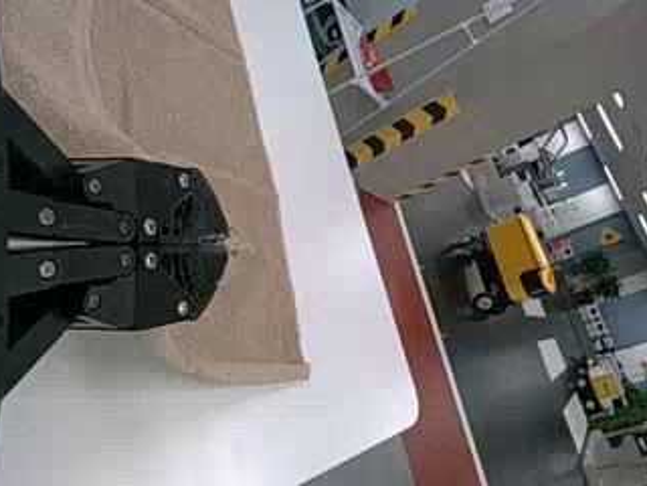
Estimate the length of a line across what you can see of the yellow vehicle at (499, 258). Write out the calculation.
Actual size ≈ 72.3 cm
Endpoints: (488, 230), (517, 303)
Size in pixels = √((517 - 488)² + (303 - 230)²) = 79 px
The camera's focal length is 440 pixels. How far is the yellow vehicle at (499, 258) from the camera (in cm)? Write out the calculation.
Depth = focal length × actual size / size in pixels = 440 × 72.3 / 79 = 402.7 cm
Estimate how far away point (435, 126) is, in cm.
239.0
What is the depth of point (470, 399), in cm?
313.2
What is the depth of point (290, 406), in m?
0.391
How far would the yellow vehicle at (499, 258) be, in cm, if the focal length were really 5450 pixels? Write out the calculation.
Depth = focal length × actual size / size in pixels = 5450 × 72.3 / 79 = 4987.8 cm
